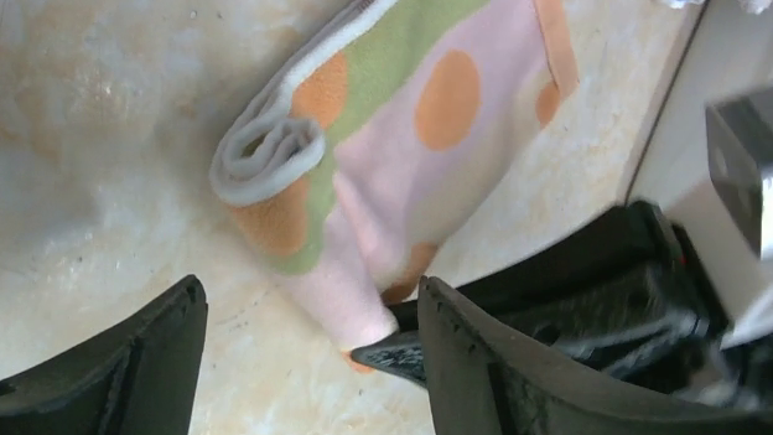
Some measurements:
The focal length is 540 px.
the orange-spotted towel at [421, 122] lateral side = right
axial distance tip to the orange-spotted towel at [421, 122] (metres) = 0.109
